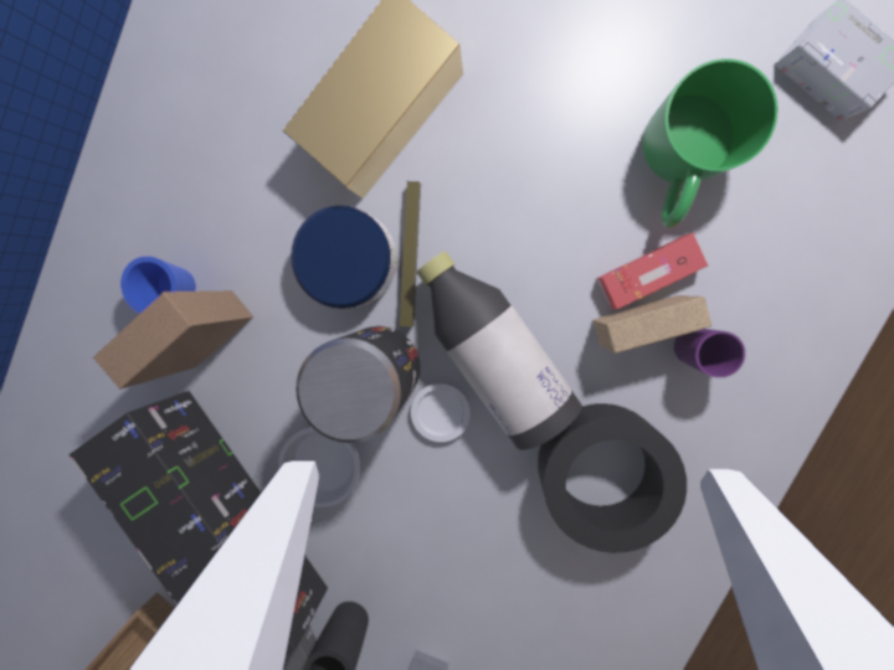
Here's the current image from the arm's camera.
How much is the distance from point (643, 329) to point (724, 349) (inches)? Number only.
3
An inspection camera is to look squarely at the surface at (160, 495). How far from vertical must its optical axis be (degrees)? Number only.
0
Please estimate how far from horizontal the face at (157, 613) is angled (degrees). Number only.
90
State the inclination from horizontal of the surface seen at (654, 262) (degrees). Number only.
1
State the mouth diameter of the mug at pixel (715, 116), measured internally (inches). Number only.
3
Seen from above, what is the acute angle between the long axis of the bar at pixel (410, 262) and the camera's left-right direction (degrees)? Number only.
87
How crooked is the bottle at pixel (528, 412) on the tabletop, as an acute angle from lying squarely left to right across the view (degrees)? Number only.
54
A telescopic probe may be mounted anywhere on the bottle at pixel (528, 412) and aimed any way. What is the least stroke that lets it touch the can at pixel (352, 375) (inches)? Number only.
1
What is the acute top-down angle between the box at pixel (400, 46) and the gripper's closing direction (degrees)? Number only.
50
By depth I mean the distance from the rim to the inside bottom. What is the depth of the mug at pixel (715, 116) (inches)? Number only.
2
